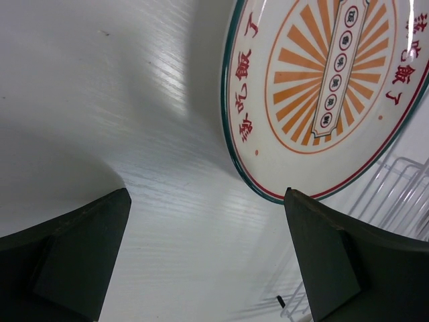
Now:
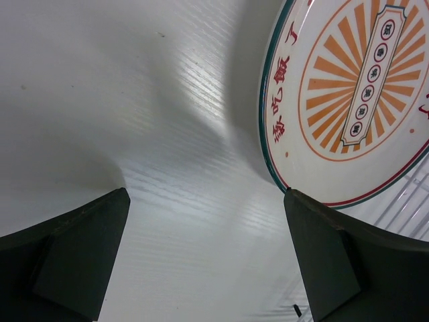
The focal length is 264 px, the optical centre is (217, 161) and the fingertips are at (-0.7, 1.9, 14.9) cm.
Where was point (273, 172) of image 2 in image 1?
[242, 171]
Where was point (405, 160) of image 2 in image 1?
[376, 146]
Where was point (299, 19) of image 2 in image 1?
[257, 10]
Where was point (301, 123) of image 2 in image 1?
[270, 118]
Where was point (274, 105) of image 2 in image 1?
[239, 103]
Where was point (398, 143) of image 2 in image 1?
[368, 131]
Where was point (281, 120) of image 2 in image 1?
[247, 118]
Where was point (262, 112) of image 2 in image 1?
[225, 112]
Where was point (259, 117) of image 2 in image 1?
[222, 118]
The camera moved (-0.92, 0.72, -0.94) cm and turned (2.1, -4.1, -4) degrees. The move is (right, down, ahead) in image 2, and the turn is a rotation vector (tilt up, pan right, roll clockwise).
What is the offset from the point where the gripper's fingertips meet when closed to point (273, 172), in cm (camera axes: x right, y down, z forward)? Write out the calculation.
Same point in image 1: (242, 171)
Lens distortion: small
Without the rotation = (242, 171) rotated by (-2.1, 4.1, 4) degrees = (260, 183)
Shift in x = 260 - 273 = -13 px
Pixels from centre = 260 - 217 = 43 px
Depth = (focal length · move right - pixels from centre · move ahead) / shift = (264 · (-0.92) - 43 · (-0.94)) / (-13) = (-242.88 - (-40.42)) / (-13) = -202.46 / (-13) = 15.6 cm
Right of the camera = (x - centre x) · depth / focal length = (273 - 217) · 15.6 / 264 = 3.3 cm
Down from the camera = (y - centre y) · depth / focal length = (172 - 161) · 15.6 / 264 = 0.7 cm
Offset = (right, down, depth) - fingertips = (3.3, 0.7, 15.6) - (-0.7, 1.9, 14.9) = (4.0, -1.2, 0.7) cm
Between the fingers? maybe
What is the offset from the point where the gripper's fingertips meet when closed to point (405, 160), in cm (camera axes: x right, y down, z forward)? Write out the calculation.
Same point in image 1: (376, 146)
Lens distortion: small
Without the rotation = (376, 146) rotated by (-2.1, 4.1, 4) degrees = (403, 168)
Shift in y = 168 - 160 = 8 px, too small to triangulate
Estimated depth ≈ 22.9 cm
Right of the camera ≈ 16.6 cm
Down from the camera ≈ -0.1 cm
Offset = (right, down, depth) - fingertips = (16.6, -0.1, 22.9) - (-0.7, 1.9, 14.9) = (17.3, -2.0, 8.0) cm
Between the fingers? no
